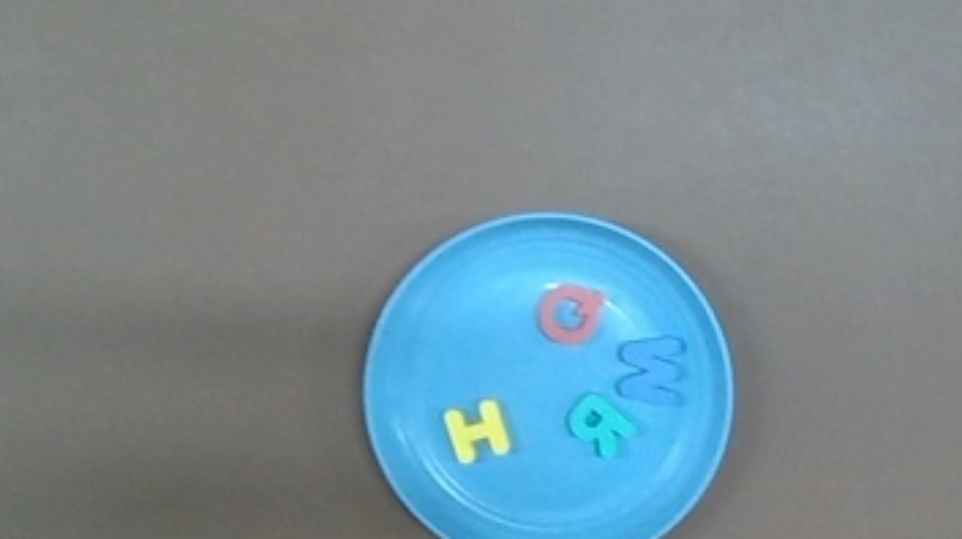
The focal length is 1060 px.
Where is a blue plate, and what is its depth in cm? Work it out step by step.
Pixel: (431, 483)
Edge pixels: (363, 393), (734, 393)
Apparent size = 734 − 363 = 371 px
Actual size ≈ 20.0 cm
Depth = focal length × actual size / apparent size = 1060 × 20.0 / 371 = 57.1 cm
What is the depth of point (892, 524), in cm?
61.6
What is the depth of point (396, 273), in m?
0.575
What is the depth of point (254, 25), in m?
0.545
